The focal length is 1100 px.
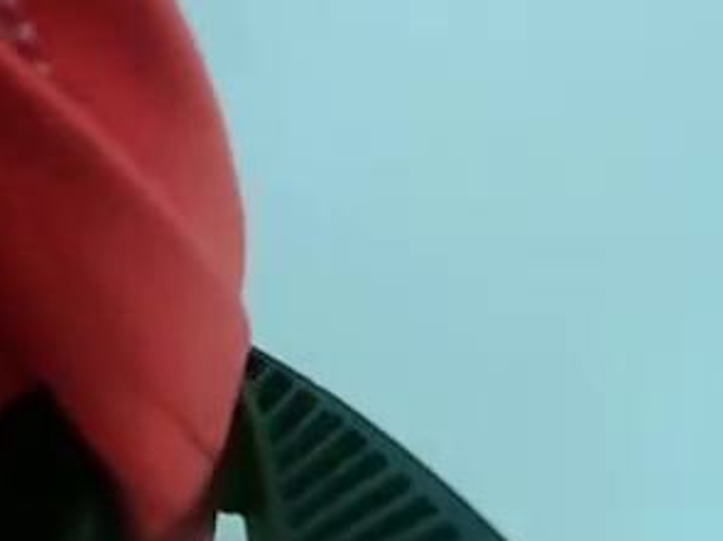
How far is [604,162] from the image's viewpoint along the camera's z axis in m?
0.409

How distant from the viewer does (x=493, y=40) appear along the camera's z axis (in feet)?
1.263

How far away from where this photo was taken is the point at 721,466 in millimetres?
465

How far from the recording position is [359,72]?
0.380 meters

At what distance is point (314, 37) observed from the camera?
1.223ft

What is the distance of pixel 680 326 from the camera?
17.26 inches

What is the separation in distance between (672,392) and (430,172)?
136 mm

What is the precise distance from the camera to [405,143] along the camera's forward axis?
0.393 meters

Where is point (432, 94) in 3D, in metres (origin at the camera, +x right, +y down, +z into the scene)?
(0.025, -0.062, 0.388)

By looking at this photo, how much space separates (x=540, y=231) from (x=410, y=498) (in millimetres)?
318

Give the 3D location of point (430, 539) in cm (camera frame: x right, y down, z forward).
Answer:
(0.6, 2.3, 10.0)

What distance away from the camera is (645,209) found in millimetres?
418

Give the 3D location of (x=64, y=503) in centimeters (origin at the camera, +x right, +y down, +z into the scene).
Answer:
(-2.7, 2.1, 10.3)

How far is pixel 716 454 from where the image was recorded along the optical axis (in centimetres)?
46.3
